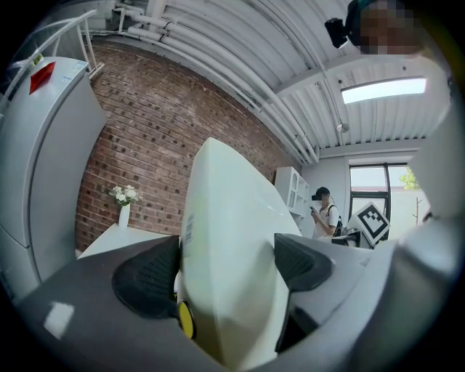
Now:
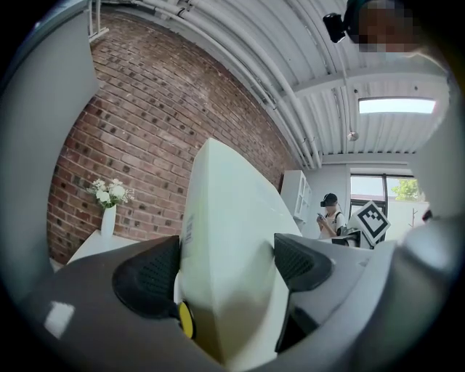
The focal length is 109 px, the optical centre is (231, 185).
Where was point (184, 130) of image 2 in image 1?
[176, 144]
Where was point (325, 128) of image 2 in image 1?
[317, 123]
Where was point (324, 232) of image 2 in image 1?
[318, 225]
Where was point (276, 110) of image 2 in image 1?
[262, 112]
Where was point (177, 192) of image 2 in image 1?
[175, 193]
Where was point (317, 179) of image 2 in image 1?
[315, 174]
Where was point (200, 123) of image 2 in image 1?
[189, 136]
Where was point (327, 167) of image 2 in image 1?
[325, 161]
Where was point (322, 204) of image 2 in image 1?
[313, 198]
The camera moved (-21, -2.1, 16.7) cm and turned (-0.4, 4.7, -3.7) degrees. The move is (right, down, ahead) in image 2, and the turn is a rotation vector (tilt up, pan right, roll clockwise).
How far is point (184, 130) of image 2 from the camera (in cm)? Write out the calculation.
In image 1: (176, 144)
Lens distortion: too large to triangulate
Estimated depth ≈ 71.0 cm
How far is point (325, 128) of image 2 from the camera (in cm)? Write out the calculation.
In image 1: (317, 123)
Lens distortion: too large to triangulate
Estimated depth ≈ 157.1 cm
